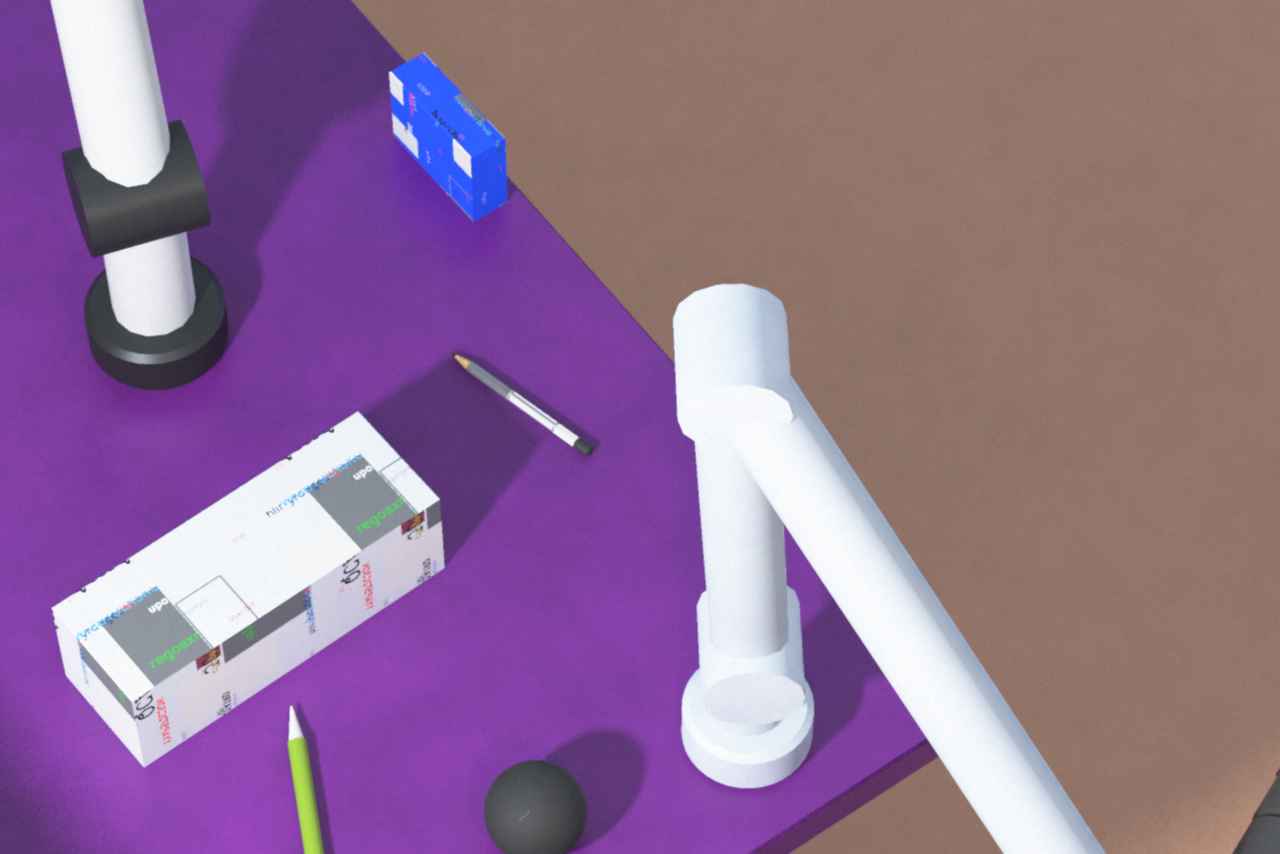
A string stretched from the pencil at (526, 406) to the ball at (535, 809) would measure 0.30 m.
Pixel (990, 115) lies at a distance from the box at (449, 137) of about 1.25 m.
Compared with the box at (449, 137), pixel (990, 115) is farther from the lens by 1.17 m.
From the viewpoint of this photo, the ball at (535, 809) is 2.29 m away.
